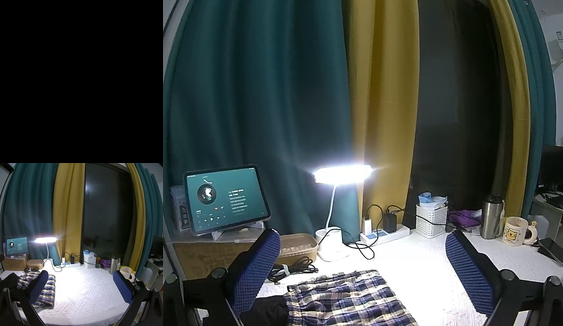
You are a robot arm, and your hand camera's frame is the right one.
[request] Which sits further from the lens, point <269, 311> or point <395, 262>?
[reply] Point <395, 262>.
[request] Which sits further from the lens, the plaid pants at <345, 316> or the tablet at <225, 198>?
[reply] The tablet.
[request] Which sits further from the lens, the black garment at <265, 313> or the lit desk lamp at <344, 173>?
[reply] The lit desk lamp.
